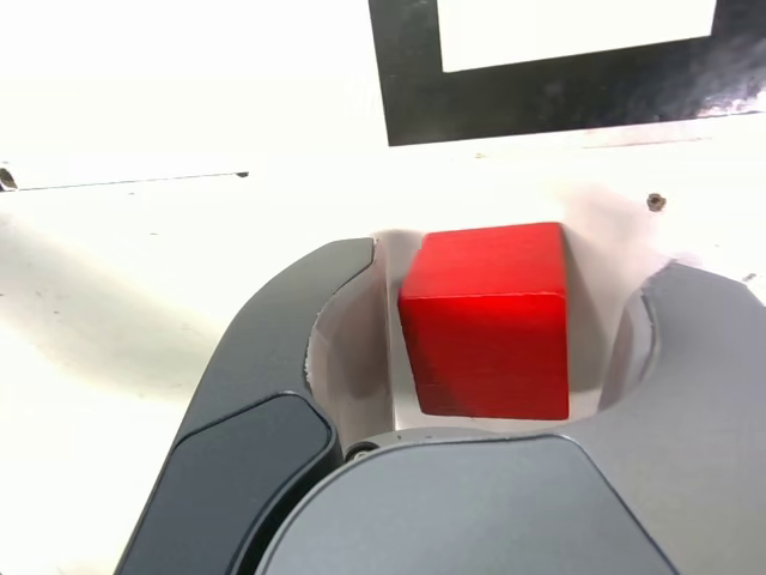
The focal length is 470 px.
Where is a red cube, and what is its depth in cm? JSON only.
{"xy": [486, 319], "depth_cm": 11.1}
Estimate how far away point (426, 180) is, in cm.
14.0
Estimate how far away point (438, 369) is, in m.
0.121
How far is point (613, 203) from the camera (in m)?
0.128
